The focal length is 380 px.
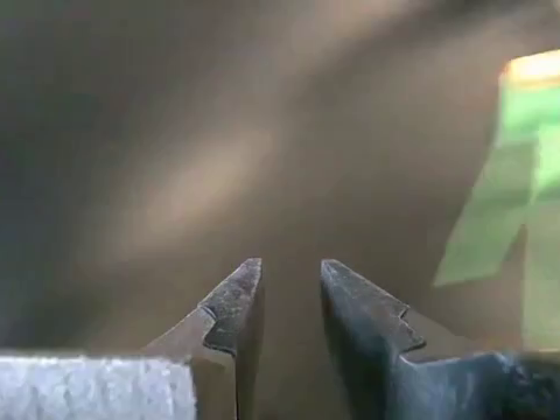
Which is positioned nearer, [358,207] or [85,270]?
[85,270]

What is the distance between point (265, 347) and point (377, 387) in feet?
0.604

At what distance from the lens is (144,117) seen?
0.215 meters

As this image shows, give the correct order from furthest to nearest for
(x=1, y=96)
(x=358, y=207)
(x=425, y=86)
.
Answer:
(x=425, y=86), (x=358, y=207), (x=1, y=96)

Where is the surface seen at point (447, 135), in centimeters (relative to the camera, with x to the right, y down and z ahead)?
(15.1, -6.7, 34.8)

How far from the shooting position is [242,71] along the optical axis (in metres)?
0.249

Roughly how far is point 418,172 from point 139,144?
0.745 ft

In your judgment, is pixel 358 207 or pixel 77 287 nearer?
pixel 77 287

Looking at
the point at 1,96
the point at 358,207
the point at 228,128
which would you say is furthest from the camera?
the point at 358,207

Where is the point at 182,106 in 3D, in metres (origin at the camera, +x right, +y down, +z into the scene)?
(-0.059, -0.063, 0.227)

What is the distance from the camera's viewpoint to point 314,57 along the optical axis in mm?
280

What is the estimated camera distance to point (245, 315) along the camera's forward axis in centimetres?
7.0

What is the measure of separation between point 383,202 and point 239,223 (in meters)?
0.125

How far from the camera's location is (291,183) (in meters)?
0.261

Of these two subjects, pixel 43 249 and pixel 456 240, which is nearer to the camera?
pixel 43 249

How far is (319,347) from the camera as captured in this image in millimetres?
264

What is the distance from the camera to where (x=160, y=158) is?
0.219m

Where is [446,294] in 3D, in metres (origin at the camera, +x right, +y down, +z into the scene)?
(0.143, 0.073, 0.332)

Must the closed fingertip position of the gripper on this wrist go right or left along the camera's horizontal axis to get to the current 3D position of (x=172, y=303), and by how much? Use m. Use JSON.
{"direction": "left", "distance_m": 0.069}

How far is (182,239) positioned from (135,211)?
32 mm

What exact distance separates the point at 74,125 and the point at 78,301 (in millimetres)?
94

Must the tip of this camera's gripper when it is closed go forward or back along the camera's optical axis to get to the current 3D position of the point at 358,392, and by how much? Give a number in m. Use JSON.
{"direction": "back", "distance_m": 0.031}

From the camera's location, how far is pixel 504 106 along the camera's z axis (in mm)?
396

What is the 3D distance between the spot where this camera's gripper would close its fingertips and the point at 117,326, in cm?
14.0

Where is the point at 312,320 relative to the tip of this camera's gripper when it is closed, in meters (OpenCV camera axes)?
(0.017, 0.056, 0.153)

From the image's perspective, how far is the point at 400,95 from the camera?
0.322 meters

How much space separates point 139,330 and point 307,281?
11.3cm
